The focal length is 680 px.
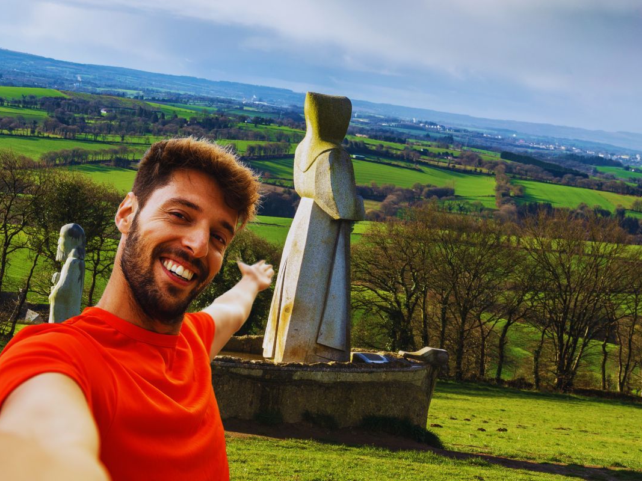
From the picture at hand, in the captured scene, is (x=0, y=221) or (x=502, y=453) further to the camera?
(x=0, y=221)

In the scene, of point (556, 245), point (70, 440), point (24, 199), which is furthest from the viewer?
point (556, 245)

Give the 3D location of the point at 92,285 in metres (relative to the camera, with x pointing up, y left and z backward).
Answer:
(-2.02, 10.28, -30.82)

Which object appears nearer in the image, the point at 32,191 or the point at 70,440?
the point at 70,440

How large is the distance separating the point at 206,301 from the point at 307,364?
19.3m

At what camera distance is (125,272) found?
2.20m

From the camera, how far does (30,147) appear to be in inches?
2417

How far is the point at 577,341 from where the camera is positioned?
36.2 metres

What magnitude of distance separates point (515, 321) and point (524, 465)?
23.9 meters

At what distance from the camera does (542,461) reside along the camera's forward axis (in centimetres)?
1427

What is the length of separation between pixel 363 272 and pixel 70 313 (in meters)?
25.1

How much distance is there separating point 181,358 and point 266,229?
46.1 metres

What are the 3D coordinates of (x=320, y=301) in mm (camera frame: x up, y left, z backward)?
(-1175, 11, -13164)

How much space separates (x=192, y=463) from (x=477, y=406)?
79.7ft

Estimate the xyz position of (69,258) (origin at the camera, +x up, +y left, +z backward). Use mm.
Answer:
(-259, 3668, -9969)

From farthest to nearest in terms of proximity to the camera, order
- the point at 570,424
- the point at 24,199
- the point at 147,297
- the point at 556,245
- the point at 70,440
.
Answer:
the point at 556,245, the point at 24,199, the point at 570,424, the point at 147,297, the point at 70,440

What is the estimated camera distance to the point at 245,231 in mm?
31227

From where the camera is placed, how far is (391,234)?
3529cm

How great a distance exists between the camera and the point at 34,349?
1.50 meters

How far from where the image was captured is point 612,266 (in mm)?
35439

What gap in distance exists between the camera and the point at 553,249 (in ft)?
119

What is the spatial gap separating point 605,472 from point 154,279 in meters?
14.2

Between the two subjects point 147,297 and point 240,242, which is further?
point 240,242
